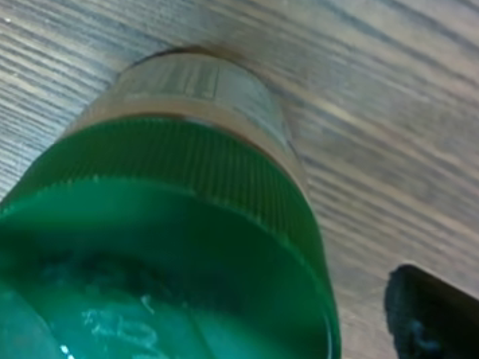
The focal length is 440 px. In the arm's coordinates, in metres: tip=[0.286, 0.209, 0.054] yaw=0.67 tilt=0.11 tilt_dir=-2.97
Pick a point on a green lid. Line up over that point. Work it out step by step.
Green lid: at (156, 222)
Going straight down, the gripper lands at: (196, 162)
Offset right in the image: about -0.001 m
Offset up in the image: about 0.031 m, after correcting for the viewing angle (in raw pixels, the point is below the landing spot)
Image right, in the arm's axes = (cos(yaw), sin(yaw)) = (cos(0.67), sin(0.67)) = (0.784, 0.621)
Image up, in the arm's axes = (-sin(yaw), cos(yaw)) = (-0.621, 0.784)
Move = offset right * image right + offset up * image up = -0.001 * (0.784, 0.621) + 0.031 * (-0.621, 0.784) = (-0.020, 0.024) m
Goal = tip + move = (0.286, 0.209) + (-0.020, 0.024) = (0.266, 0.233) m
Length of the move = sqrt((-0.020)^2 + 0.024^2) = 0.031 m
Lined up already (within 0.02 m)? 0.031 >= 0.02, so no
